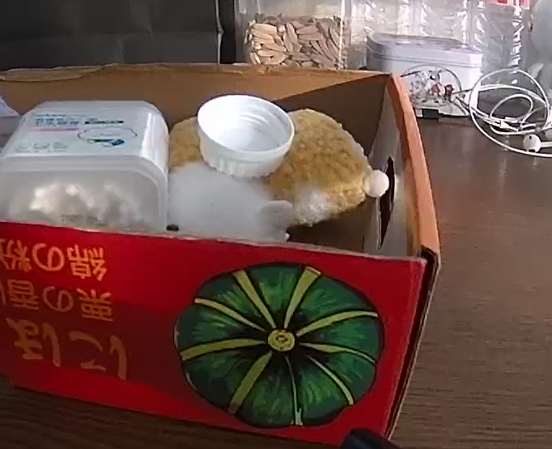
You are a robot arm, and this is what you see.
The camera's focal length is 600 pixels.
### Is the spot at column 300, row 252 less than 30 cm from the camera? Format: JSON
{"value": true}

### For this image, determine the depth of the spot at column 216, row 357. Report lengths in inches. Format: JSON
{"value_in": 6.8}

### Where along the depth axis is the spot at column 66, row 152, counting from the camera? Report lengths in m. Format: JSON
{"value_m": 0.192}

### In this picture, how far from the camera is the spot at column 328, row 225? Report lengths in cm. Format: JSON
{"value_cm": 29.7}

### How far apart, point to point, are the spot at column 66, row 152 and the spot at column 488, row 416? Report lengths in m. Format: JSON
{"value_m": 0.173}

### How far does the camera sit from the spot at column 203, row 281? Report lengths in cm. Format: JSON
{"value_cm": 16.0}

